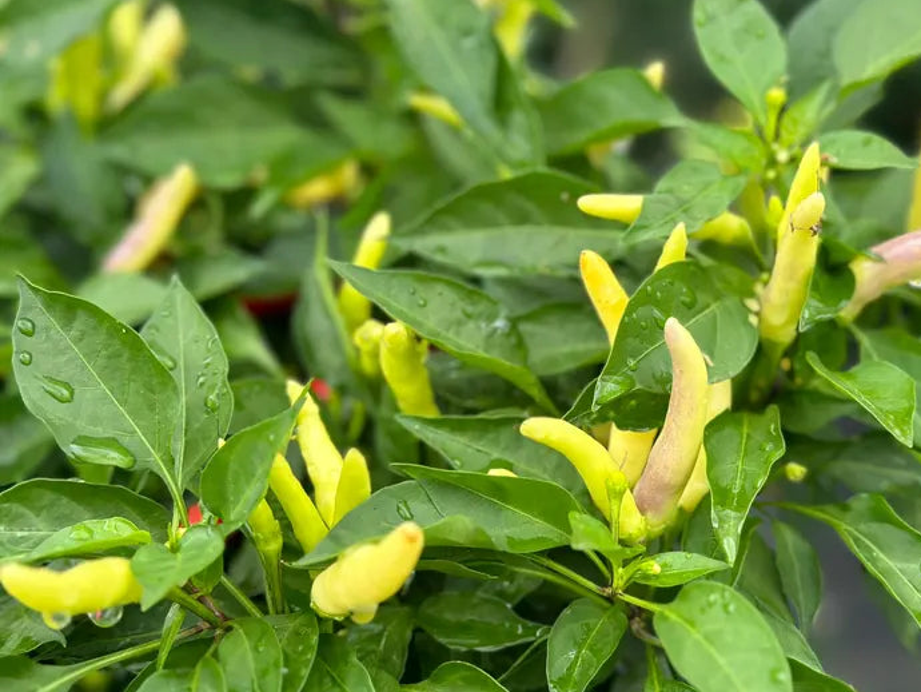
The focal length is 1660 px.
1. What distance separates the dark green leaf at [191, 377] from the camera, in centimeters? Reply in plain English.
Estimated at 39.1 centimetres.
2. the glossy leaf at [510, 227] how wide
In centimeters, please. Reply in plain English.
Roughly 2.5 centimetres.
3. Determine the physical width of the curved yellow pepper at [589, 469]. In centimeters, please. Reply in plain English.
Close to 0.8 centimetres.
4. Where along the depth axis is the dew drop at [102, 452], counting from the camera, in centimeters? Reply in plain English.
Roughly 37.7 centimetres.
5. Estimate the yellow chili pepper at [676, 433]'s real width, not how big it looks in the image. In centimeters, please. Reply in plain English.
Around 1.0 centimetres, I'd say.
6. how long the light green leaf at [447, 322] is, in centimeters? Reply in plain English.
6.3 centimetres.
